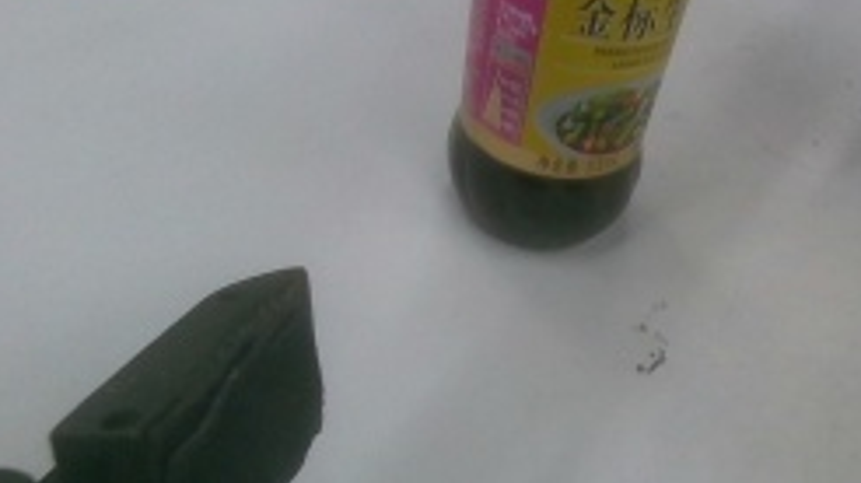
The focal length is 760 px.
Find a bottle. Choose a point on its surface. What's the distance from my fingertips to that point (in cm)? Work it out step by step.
Where the fingertips would meet: pixel (607, 313), depth ≈ 11.4 cm
Bottle: pixel (582, 36), depth ≈ 19.7 cm
Forward = object depth − fingertip depth = 19.7 − 11.4 = 8.3 cm
Right of the fingertips ≈ 0.1 cm
Down from the fingertips ≈ -6.6 cm
Total distance = √(forward² + right² + down²) = √(8.3² + 0.1² + (-6.6)²) = 10.6 cm
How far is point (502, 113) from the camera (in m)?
0.22
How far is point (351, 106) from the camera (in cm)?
29.6
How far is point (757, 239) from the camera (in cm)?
28.3
